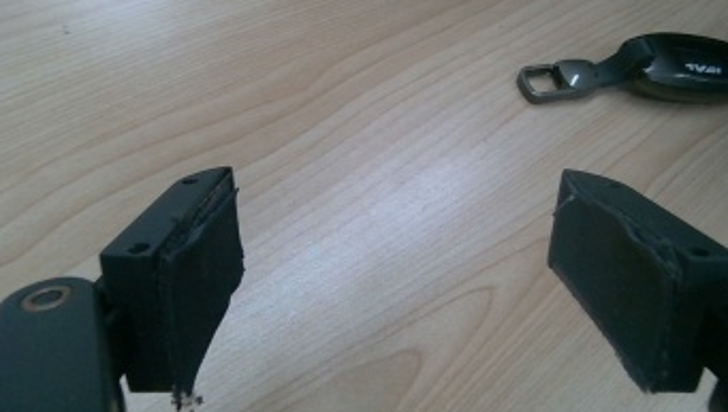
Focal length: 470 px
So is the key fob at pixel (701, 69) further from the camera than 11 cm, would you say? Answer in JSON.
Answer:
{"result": true}
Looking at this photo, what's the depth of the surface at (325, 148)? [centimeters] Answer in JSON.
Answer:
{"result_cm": 20.2}
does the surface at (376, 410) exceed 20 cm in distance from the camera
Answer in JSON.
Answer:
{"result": false}
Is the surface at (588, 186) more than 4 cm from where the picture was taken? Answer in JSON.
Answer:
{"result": true}
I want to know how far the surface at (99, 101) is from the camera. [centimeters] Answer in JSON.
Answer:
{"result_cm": 19.7}
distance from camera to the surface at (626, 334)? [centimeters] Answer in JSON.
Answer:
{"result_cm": 8.3}
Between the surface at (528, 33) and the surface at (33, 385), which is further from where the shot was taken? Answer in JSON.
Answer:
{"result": "surface at (528, 33)"}
